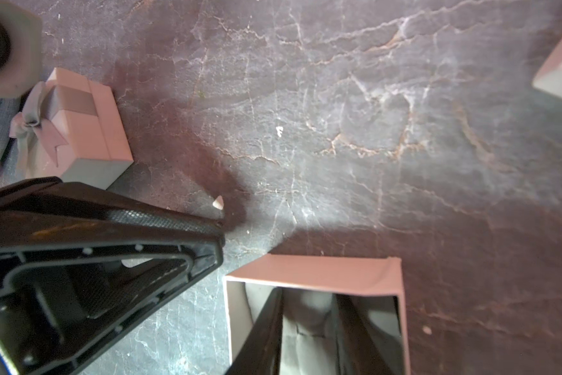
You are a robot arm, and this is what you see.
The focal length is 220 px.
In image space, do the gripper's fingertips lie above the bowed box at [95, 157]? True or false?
False.

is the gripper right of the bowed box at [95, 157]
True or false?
True.

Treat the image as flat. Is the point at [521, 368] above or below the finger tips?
Below.

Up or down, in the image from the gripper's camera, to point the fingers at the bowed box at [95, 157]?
Up.

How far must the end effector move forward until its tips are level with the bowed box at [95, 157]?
Approximately 7.7 cm.

